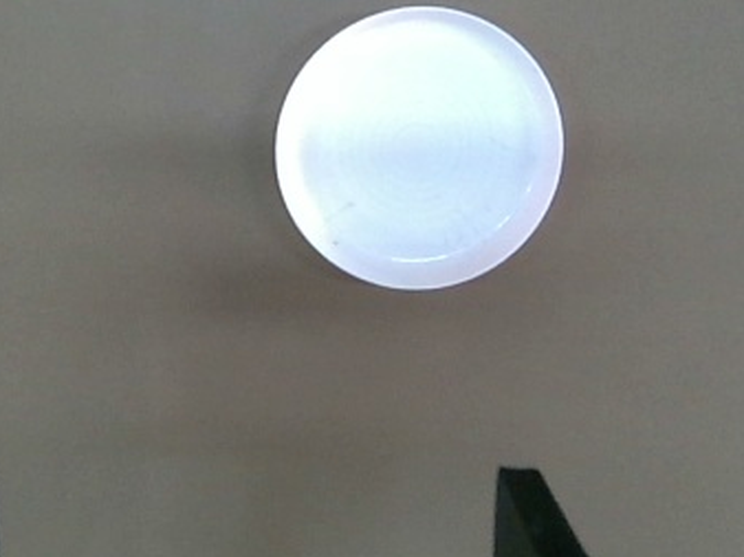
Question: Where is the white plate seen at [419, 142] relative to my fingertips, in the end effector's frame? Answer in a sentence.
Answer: It's 87 mm right, 37 mm up and 401 mm forward in the gripper's frame.

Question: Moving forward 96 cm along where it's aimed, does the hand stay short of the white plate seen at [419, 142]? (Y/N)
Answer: N.

